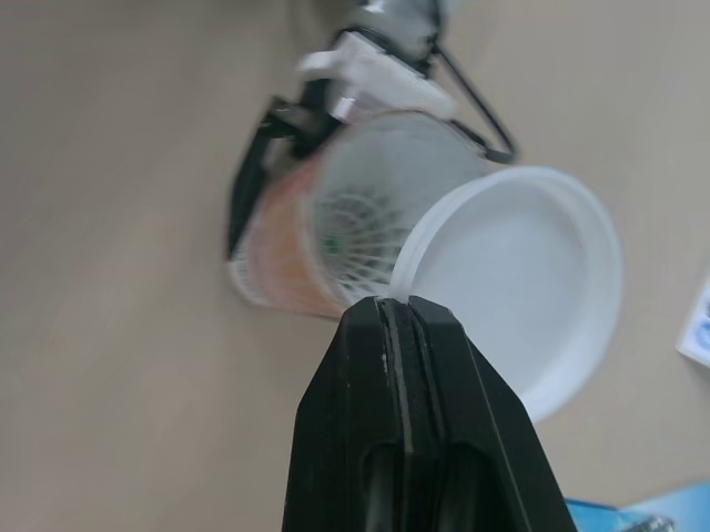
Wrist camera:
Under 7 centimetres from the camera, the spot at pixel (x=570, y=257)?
no
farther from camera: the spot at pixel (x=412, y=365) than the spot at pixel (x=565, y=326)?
no
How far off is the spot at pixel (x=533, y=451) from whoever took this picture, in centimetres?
6.0
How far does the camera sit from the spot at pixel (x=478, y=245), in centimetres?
12.2
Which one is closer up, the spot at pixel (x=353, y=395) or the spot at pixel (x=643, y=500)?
spot at pixel (x=353, y=395)
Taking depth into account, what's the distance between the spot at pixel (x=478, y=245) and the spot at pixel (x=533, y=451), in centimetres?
7.1
